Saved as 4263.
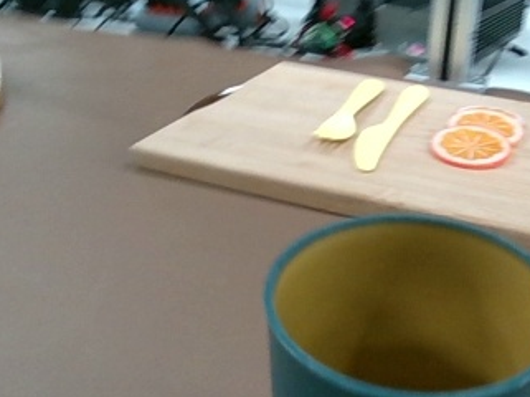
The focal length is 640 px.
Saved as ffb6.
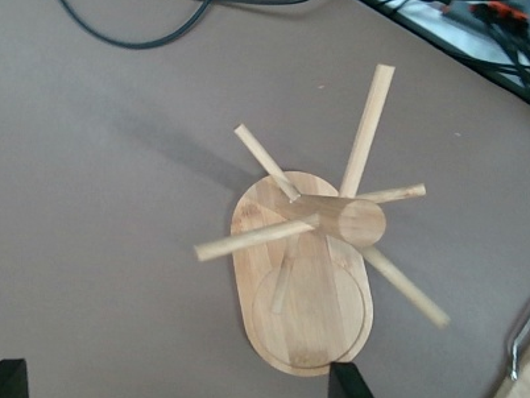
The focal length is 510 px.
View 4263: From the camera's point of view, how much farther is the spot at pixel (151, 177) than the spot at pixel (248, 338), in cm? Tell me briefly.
15.5 cm farther.
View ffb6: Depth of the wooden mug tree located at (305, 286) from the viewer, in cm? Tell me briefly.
54.9 cm, roughly.
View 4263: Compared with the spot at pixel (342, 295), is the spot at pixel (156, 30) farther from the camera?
yep
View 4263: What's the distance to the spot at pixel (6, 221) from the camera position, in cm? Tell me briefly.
Somewhere near 40.7 cm.
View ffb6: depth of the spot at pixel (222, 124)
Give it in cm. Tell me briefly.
Roughly 54.4 cm from the viewpoint.
